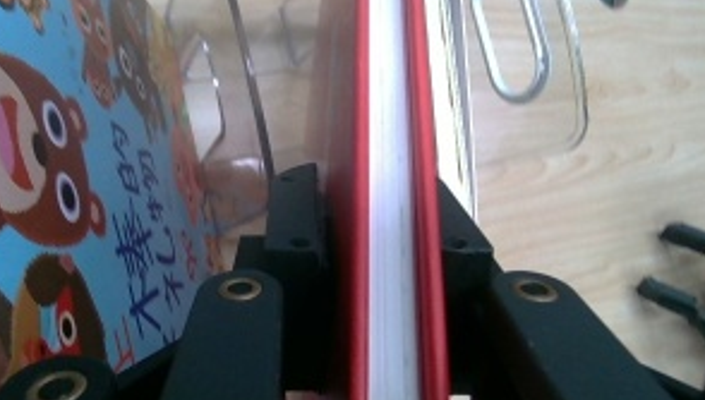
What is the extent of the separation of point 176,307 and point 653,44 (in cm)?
53.8

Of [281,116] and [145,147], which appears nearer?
[145,147]

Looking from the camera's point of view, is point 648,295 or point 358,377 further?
point 648,295

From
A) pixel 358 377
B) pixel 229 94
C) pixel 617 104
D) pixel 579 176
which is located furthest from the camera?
pixel 617 104

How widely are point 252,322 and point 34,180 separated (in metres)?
0.069

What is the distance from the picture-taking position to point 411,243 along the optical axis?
0.255 ft

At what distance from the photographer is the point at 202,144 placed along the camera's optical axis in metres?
0.319

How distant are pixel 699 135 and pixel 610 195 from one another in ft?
0.485

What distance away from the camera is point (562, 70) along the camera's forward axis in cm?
48.6

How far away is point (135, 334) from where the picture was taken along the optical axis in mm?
143

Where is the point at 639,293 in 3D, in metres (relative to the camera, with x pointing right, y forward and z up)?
(0.247, 0.475, -0.081)

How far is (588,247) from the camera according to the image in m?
0.460

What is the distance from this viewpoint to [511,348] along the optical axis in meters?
0.068

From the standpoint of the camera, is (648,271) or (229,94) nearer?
(229,94)

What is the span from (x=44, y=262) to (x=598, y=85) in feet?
1.640

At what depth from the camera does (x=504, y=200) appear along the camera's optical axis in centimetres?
42.7

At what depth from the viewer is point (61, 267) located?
4.25 inches

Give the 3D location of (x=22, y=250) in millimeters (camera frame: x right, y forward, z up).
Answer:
(-64, 94, -10)

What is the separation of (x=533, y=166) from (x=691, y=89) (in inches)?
9.23

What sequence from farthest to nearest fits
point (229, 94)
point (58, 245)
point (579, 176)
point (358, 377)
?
1. point (579, 176)
2. point (229, 94)
3. point (58, 245)
4. point (358, 377)

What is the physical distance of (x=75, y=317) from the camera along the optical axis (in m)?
0.110

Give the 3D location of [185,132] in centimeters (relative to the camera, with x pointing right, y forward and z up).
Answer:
(-9.5, 28.9, 3.8)

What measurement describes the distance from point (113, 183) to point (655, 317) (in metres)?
0.486
